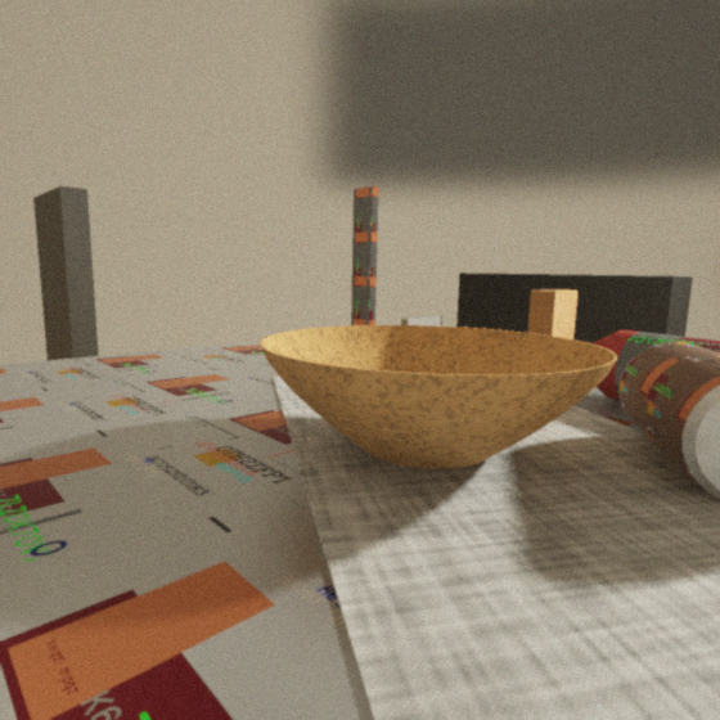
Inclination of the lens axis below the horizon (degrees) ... 10
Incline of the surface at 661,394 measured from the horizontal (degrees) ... 70
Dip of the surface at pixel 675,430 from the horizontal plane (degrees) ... 89
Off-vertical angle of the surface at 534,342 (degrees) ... 26
